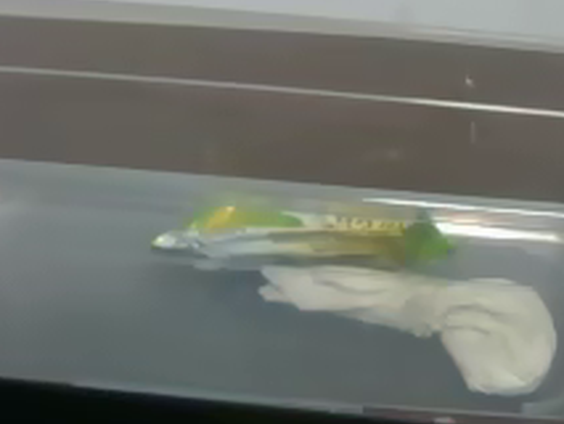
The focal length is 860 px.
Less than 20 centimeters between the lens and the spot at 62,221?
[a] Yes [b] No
b
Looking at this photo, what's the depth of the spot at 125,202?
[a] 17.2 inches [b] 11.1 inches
b
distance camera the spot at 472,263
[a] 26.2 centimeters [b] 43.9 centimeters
a
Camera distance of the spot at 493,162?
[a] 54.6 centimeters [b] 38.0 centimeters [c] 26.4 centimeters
b
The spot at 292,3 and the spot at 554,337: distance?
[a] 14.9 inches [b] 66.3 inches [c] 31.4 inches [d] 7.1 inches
a
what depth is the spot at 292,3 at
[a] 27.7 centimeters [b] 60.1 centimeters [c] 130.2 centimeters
b
